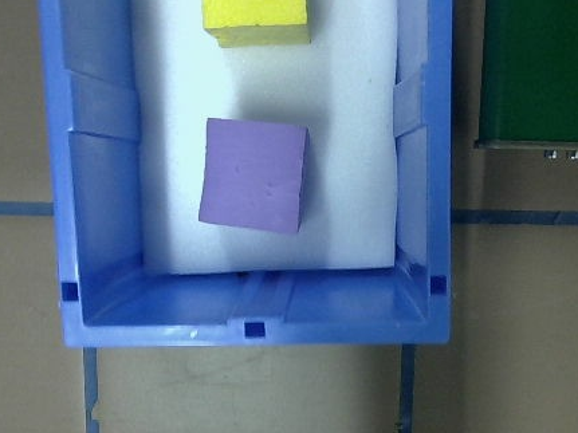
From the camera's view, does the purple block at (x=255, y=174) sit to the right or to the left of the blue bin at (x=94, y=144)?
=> right
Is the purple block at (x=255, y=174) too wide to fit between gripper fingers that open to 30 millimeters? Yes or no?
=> Yes
